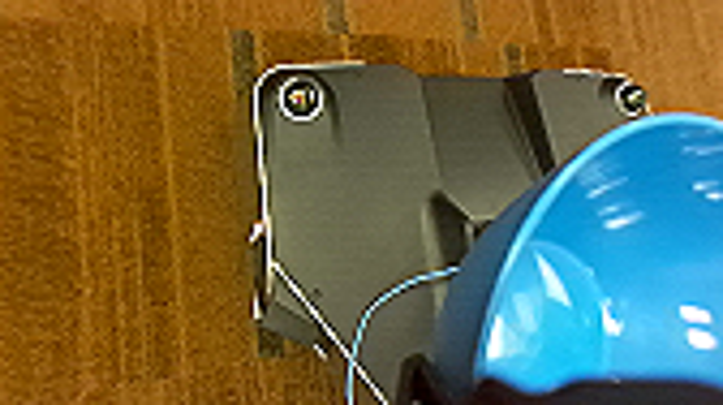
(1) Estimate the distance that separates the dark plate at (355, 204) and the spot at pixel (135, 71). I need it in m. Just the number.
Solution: 0.524
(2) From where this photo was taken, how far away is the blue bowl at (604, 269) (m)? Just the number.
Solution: 0.171
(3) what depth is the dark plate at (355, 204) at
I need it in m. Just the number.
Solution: 0.462
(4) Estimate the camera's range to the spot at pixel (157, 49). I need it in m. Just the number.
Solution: 0.717
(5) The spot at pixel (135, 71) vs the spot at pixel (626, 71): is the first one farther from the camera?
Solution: no
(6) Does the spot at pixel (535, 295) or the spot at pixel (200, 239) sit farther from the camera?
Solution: spot at pixel (200, 239)
